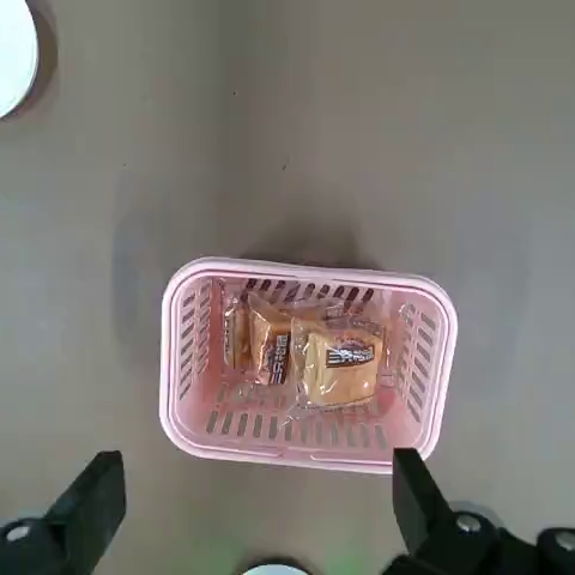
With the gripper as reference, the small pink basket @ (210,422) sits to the left.
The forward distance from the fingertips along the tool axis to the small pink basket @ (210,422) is 34 cm.
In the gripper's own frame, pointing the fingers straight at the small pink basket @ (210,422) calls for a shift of 8 cm left and 13 cm down.
